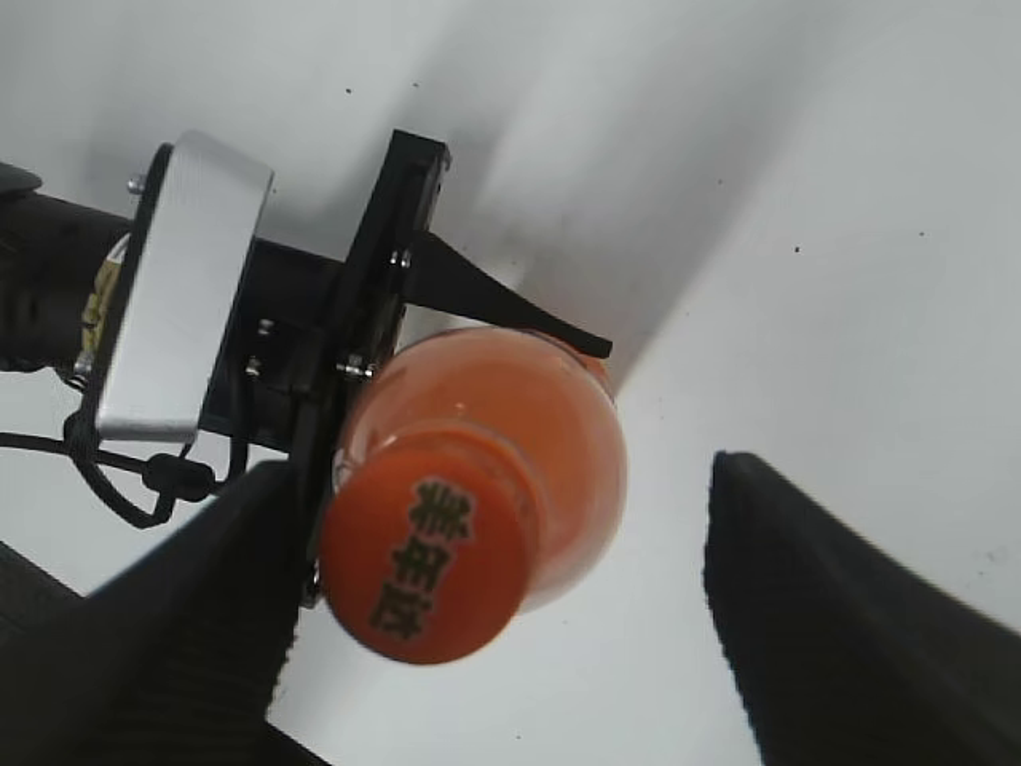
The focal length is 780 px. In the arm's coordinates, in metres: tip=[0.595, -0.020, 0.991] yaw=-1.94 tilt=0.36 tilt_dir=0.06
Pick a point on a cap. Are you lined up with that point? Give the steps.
Cap: pixel (428, 548)
Going straight down, the gripper lands at: (507, 518)
Error right in the picture ≈ -0.007 m
Error up in the picture ≈ 0.002 m
Picture right, in the arm's axes = (cos(yaw), sin(yaw)) = (cos(-1.94), sin(-1.94)) = (-0.361, -0.933)
Picture up, in the arm's axes = (-sin(yaw), cos(yaw)) = (0.933, -0.361)
Move = error right × picture right + error up × picture up = -0.007 × (-0.361, -0.933) + 0.002 × (0.933, -0.361) = (0.004, 0.006) m
Target = tip + move = (0.595, -0.020) + (0.004, 0.006) = (0.599, -0.014) m
Length of the move = √(0.004² + 0.006²) = 0.007 m
Lined up (within 0.02 m)? 0.007 < 0.02, so yes
